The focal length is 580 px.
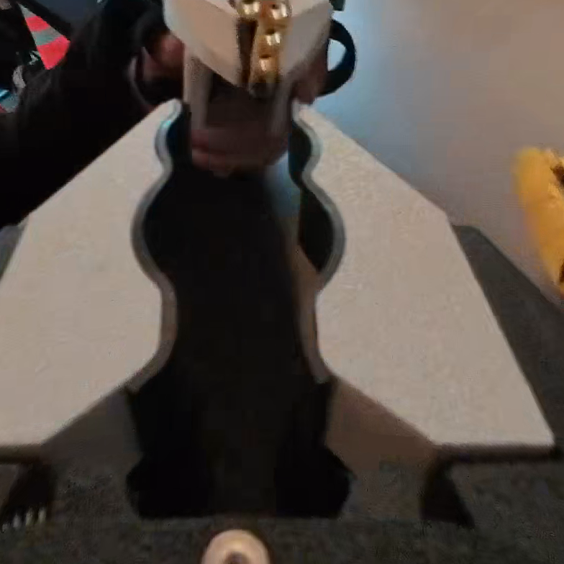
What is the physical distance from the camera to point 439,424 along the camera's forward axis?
0.232ft

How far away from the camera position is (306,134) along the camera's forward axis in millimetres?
117

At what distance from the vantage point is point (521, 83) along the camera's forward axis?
28.0 centimetres

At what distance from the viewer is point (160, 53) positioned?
0.228m

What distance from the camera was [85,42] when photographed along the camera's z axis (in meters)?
0.336

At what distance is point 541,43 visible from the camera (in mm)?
291

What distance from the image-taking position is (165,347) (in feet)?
0.251
